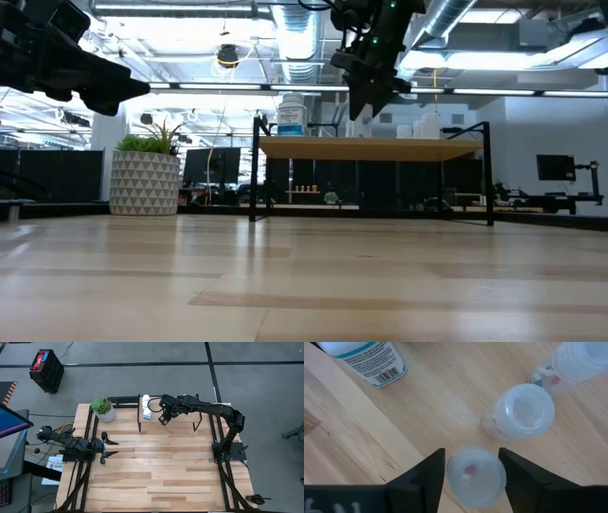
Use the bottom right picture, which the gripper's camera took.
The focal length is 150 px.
### Could you estimate how far the spot at 312,365 is from the camera?
Options: 0.96 m | 0.30 m | 0.54 m
0.30 m

### Length of the straight line joining the spot at 312,365 and the spot at 424,483?
Options: 0.39 m | 0.19 m
0.39 m

### Find the depth of the spot at 435,426.
Options: 0.10 m | 0.41 m | 0.84 m | 0.20 m
0.20 m

### What's the camera's distance to the spot at 360,358?
Options: 0.03 m | 0.11 m | 0.20 m | 0.05 m
0.11 m

### The spot at 316,475 — depth?
Options: 0.19 m | 0.28 m
0.28 m

### how far away is the spot at 424,483 from the camera in this shot
Options: 0.11 m | 0.06 m
0.06 m

